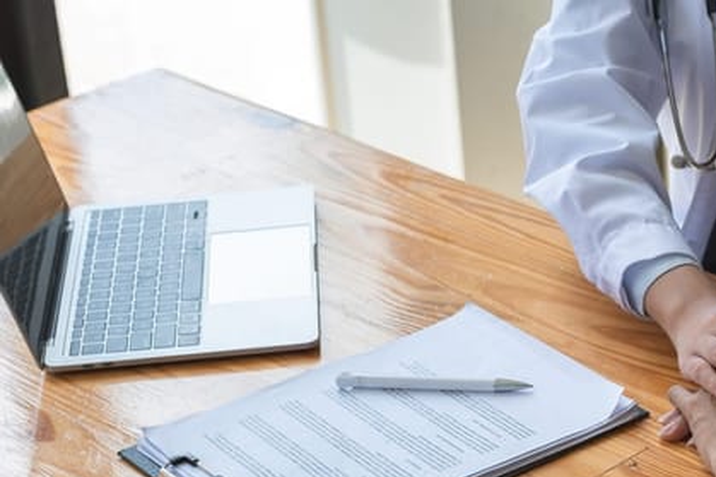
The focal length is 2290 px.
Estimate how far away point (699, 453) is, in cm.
152.2
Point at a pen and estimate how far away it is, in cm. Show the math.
Location: (429, 383)
Edges: (337, 380), (532, 387)
Span in pixels = √((532 - 337)² + (387 - 380)²) = 195 px
Actual span ≈ 13.5 cm
Depth = focal length × actual span / span in pixels = 2290 × 13.5 / 195 = 158.5 cm
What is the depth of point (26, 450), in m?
1.550
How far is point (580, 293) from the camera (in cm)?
174.2
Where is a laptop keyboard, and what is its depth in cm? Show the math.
Location: (140, 279)
Edges: (106, 353), (176, 204)
Span in pixels = √((176 - 106)² + (353 - 204)²) = 165 px
Actual span ≈ 12.6 cm
Depth = focal length × actual span / span in pixels = 2290 × 12.6 / 165 = 174.9 cm
